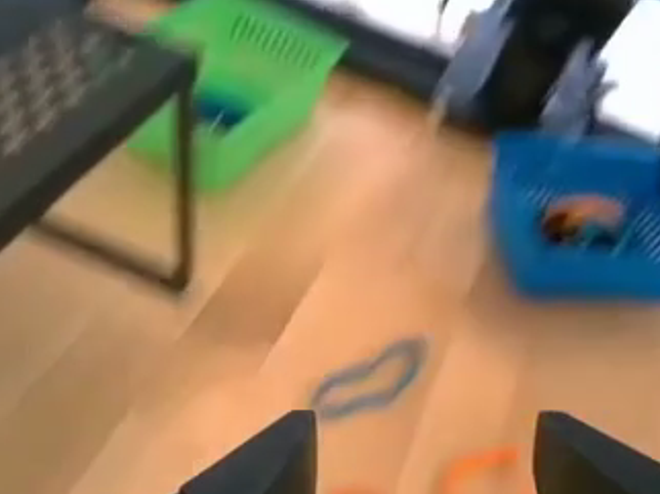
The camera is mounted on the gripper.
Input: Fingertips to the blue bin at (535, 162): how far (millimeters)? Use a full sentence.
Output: From the fingertips, the distance to the blue bin comes to 409 mm.
